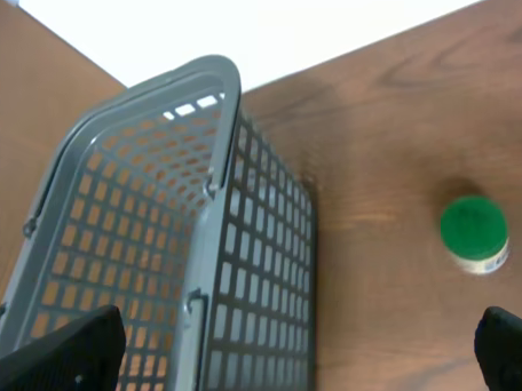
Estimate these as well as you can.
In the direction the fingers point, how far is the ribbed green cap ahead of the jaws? The forward distance from the fingertips along the gripper's pointing direction to the ribbed green cap is 10.5 inches.
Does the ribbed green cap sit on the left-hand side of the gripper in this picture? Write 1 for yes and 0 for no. 0
